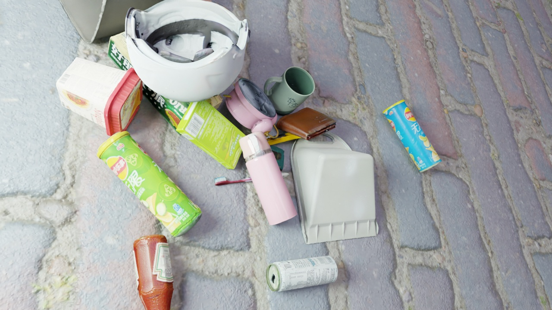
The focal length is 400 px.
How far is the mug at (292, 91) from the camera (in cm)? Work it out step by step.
Edges: (270, 101), (311, 76)
Real size across the line of sight ≈ 11.7 cm
Apparent size = √((311 − 270)² + (101 − 76)²) = 48 px
Depth = focal length × real size ÷ apparent size = 400 × 11.7 ÷ 48 = 97.5 cm
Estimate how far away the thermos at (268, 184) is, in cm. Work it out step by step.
Edges: (250, 133), (285, 221)
Real size across the line of sight ≈ 20.2 cm
Apparent size = √((285 − 250)² + (221 − 133)²) = 95 px
Depth = focal length × real size ÷ apparent size = 400 × 20.2 ÷ 95 = 85.1 cm
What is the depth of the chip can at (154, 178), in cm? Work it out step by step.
Edges: (107, 139), (192, 227)
Real size across the line of sight ≈ 23.0 cm
Apparent size = √((192 − 107)² + (227 − 139)²) = 122 px
Depth = focal length × real size ÷ apparent size = 400 × 23.0 ÷ 122 = 75.4 cm
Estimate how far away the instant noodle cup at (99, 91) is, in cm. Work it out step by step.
Edges: (67, 67), (136, 112)
Real size across the line of sight ≈ 15.7 cm
Apparent size = √((136 − 67)² + (112 − 67)²) = 82 px
Depth = focal length × real size ÷ apparent size = 400 × 15.7 ÷ 82 = 76.6 cm
